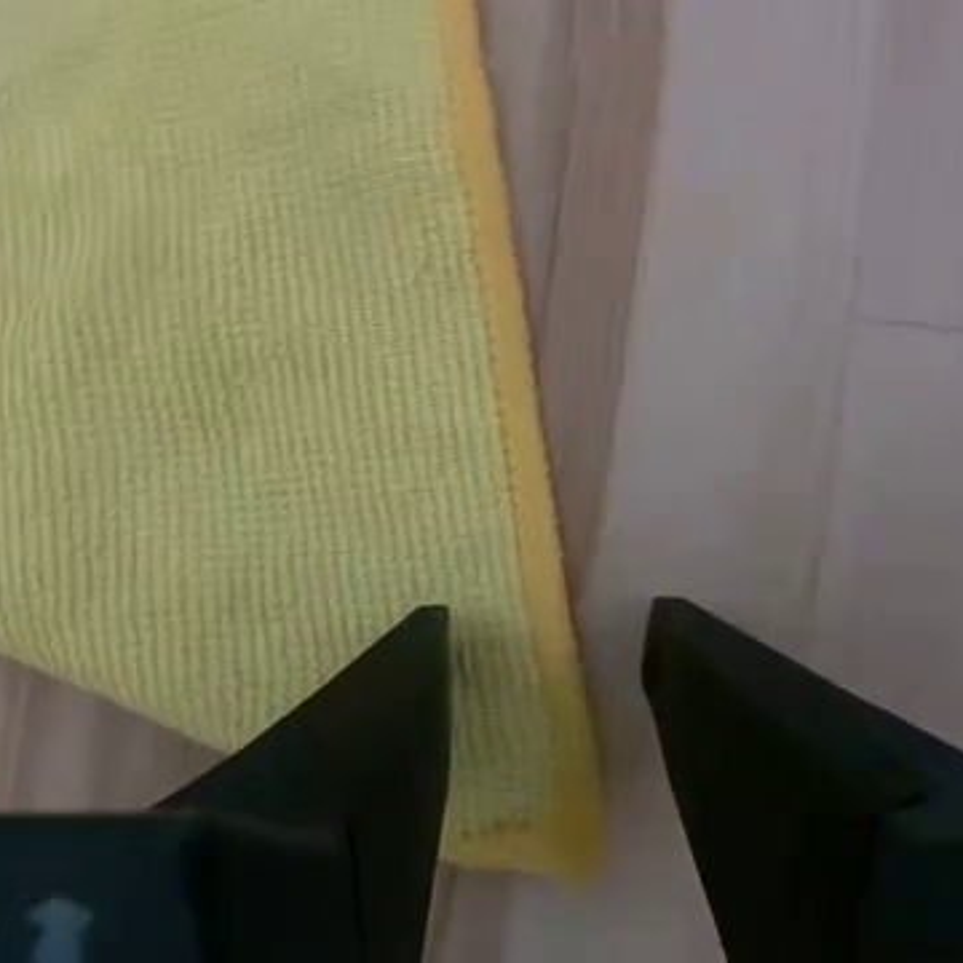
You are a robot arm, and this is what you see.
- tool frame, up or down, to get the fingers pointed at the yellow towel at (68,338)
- up
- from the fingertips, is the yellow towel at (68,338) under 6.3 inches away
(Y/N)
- Y
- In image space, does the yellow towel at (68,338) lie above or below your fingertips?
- above
